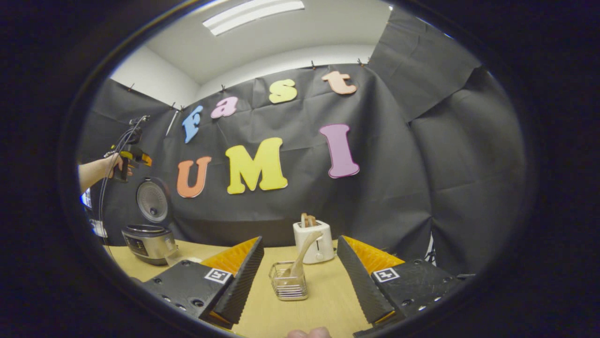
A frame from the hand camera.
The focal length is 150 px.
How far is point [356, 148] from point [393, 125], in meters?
0.27
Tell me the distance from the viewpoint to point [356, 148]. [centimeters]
72
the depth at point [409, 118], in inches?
23
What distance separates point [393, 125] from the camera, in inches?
26
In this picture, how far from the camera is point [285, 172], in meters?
0.77
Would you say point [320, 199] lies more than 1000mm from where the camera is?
no
